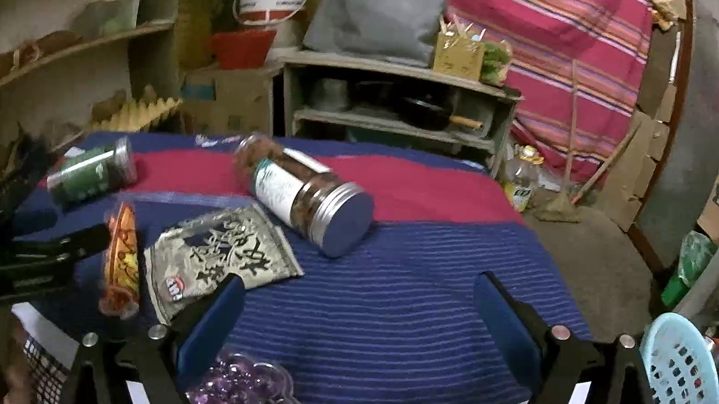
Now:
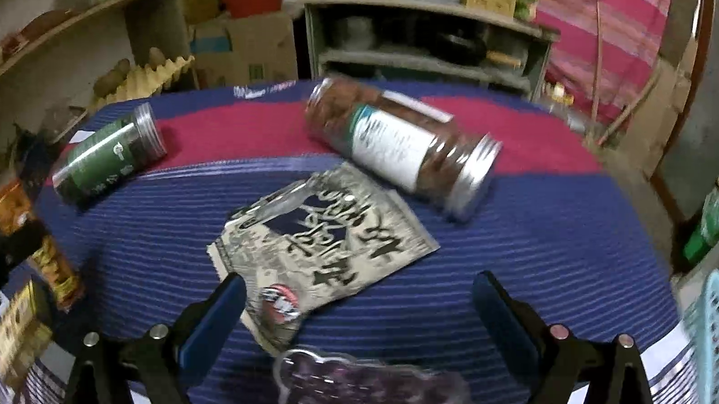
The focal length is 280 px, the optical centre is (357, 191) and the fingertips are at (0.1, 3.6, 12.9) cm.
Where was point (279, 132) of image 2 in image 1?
[218, 176]
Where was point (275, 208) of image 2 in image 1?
[194, 229]
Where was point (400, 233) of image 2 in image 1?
[270, 256]
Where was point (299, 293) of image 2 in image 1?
[186, 283]
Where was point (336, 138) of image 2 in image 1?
[250, 184]
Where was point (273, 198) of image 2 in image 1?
[196, 222]
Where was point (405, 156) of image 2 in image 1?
[284, 199]
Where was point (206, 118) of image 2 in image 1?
[170, 157]
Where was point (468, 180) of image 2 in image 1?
[322, 219]
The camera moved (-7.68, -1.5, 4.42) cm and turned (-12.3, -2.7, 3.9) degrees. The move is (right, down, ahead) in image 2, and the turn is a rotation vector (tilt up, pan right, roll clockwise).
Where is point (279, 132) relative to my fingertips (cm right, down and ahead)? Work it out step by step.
Same point in image 1: (218, 176)
Lens distortion: too large to triangulate
Estimated depth ≈ 23.9 cm
Right of the camera ≈ -7.0 cm
Down from the camera ≈ -5.3 cm
From the fingertips = (right, down, depth) - fingertips = (-7.0, -5.3, 23.9) - (0.1, 3.6, 12.9) = (-7.1, -8.9, 11.0) cm
Between the fingers? no
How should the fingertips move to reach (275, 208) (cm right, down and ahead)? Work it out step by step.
Same point in image 1: (194, 229)
Lens distortion: too large to triangulate
Estimated depth ≈ 17.3 cm
Right of the camera = (x - centre x) × depth / focal length = (275 - 357) × 17.3 / 280 = -5.1 cm
Down from the camera = (y - centre y) × depth / focal length = (208 - 191) × 17.3 / 280 = 1.1 cm
From the fingertips = (right, down, depth) - fingertips = (-5.1, 1.1, 17.3) - (0.1, 3.6, 12.9) = (-5.2, -2.5, 4.4) cm
Between the fingers? no
